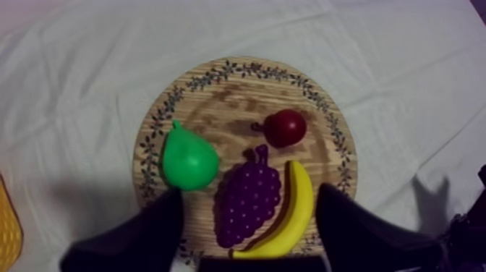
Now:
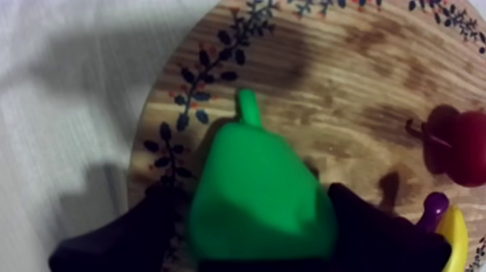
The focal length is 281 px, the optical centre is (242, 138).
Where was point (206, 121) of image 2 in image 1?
[162, 134]
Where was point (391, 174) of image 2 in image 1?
[248, 149]
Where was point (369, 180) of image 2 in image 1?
[237, 153]
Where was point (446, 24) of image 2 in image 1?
[265, 77]
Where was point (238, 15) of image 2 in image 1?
[170, 95]
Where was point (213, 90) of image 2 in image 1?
[164, 122]
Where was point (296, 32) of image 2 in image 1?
[192, 97]
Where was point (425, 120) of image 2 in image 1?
[262, 123]
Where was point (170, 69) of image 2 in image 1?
[147, 116]
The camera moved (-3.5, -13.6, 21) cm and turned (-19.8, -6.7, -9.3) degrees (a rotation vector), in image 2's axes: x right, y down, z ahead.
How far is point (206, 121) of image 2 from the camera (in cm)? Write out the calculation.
Same point in image 1: (162, 134)
Lens distortion: small
With the camera's turn undone = (162, 134) rotated by (19.8, 6.7, 9.3) degrees = (202, 23)
Disparity in y = 23 - 121 = -98 px
Pixels from centre = 23 - 138 = -115 px
Depth = (focal length * move down - pixels from centre * move ahead) / disparity = (281 * (-13.6) - (-115) * 21) / (-98) = (-3821.6 - (-2415)) / (-98) = -1406.6 / (-98) = 14.4 cm
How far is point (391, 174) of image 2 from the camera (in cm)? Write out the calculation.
Same point in image 1: (248, 149)
Lens distortion: too large to triangulate
Depth: about 16.3 cm
